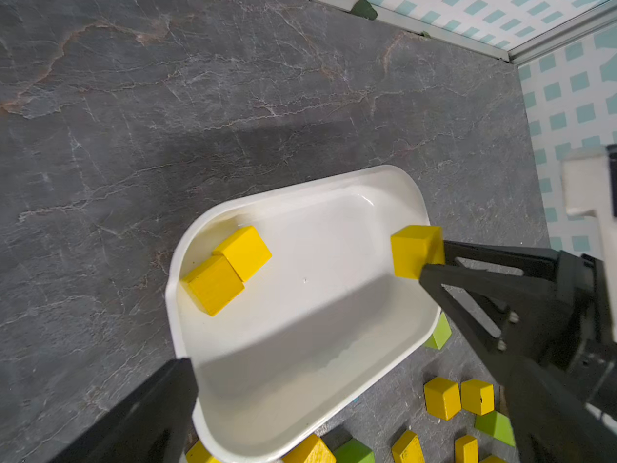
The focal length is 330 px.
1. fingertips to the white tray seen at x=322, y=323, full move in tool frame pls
Left by 2.4 centimeters / down by 16.1 centimeters / forward by 16.9 centimeters
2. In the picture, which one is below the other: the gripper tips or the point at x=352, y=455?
The point at x=352, y=455
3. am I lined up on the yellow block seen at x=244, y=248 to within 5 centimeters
Nope
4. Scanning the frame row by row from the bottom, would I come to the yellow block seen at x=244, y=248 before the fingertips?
Nope
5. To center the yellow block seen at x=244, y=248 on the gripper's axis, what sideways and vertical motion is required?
Left by 8.0 centimeters / down by 6.1 centimeters
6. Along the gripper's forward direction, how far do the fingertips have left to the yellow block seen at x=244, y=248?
14.6 centimeters
